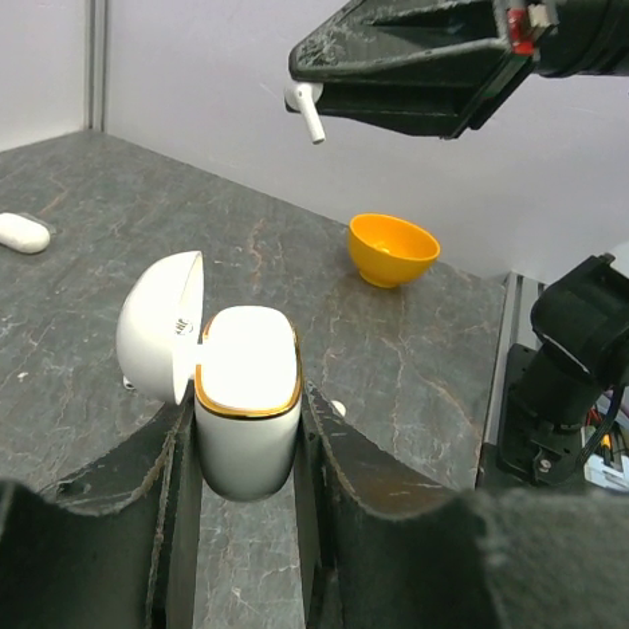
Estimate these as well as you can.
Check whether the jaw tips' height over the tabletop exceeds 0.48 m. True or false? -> false
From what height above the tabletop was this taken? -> The camera is at 0.309 m.
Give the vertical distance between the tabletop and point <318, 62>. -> It's 0.275 m up.
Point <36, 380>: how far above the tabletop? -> Its height is 0.000 m.
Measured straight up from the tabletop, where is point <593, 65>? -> It's 0.294 m up.
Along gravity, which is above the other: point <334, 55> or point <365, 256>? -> Point <334, 55> is higher.
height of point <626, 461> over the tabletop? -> It's 0.000 m up.
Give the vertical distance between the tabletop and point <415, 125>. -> It's 0.255 m up.
